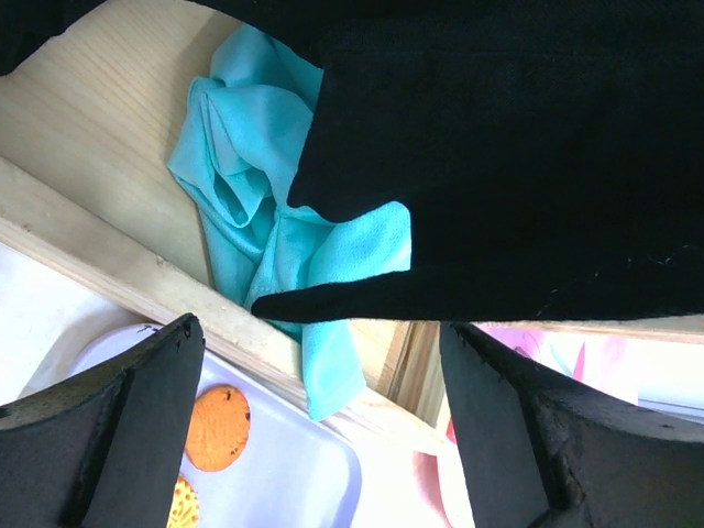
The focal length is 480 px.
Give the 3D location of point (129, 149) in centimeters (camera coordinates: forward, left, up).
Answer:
(21.5, 10.4, 5.4)

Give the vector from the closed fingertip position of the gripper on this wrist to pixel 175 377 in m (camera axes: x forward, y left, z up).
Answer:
(-0.033, 0.034, -0.009)

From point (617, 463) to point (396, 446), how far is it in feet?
1.125

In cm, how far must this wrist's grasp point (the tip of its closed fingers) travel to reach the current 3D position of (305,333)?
8.3

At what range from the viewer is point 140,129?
0.719ft

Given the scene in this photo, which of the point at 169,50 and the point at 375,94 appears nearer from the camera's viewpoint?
the point at 375,94

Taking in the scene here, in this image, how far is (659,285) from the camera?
78 millimetres

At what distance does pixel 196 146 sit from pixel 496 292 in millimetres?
168

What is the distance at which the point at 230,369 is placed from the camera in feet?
0.814

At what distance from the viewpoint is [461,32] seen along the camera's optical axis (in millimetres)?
110

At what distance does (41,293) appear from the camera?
19.0 centimetres

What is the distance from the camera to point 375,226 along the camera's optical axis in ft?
0.703

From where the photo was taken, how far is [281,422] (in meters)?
0.288

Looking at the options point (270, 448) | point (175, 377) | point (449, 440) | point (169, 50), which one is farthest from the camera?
point (449, 440)

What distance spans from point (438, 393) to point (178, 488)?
191 millimetres

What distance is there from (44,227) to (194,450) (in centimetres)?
14.2

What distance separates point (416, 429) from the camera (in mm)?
311

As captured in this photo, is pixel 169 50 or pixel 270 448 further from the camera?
pixel 270 448

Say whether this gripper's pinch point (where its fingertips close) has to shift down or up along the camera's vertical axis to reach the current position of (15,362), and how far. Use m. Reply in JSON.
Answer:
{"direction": "down", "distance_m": 0.021}

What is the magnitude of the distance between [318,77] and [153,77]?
0.081m

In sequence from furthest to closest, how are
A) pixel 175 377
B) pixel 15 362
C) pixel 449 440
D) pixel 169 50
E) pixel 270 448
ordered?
1. pixel 449 440
2. pixel 270 448
3. pixel 169 50
4. pixel 15 362
5. pixel 175 377

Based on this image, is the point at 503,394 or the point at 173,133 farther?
the point at 173,133

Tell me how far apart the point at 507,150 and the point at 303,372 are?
0.488 ft

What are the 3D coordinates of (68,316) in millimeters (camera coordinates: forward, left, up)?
(199, 124, -23)

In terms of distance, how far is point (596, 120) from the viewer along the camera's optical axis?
0.108 metres

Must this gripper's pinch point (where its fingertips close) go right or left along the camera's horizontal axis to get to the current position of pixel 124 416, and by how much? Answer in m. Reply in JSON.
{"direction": "left", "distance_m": 0.032}

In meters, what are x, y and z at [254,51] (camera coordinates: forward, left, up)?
(0.234, 0.049, 0.106)
